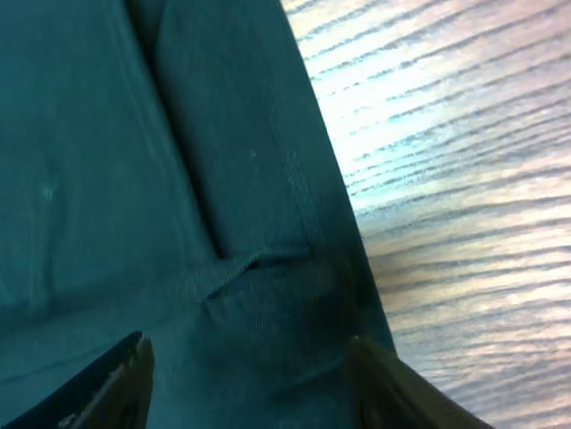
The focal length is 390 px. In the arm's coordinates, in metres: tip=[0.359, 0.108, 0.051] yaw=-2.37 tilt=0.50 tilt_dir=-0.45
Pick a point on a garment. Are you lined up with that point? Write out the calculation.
Garment: at (110, 200)
Going straight down, the gripper lands at: (273, 310)
Gap right in the picture ≈ -0.071 m
Gap up in the picture ≈ 0.042 m
Picture right, in the arm's axes = (cos(yaw), sin(yaw)) = (cos(-2.37), sin(-2.37)) = (-0.717, -0.697)
Picture up, in the arm's axes = (-sin(yaw), cos(yaw)) = (0.697, -0.717)
Move = gap right · picture right + gap up · picture up = -0.071 · (-0.717, -0.697) + 0.042 · (0.697, -0.717) = (0.080, 0.019) m
Goal = tip + move = (0.359, 0.108) + (0.080, 0.019) = (0.439, 0.127) m
Distance to move = √(0.080² + 0.019²) = 0.082 m
Lined up (within 0.02 m)? 0.082 ≥ 0.02, so no
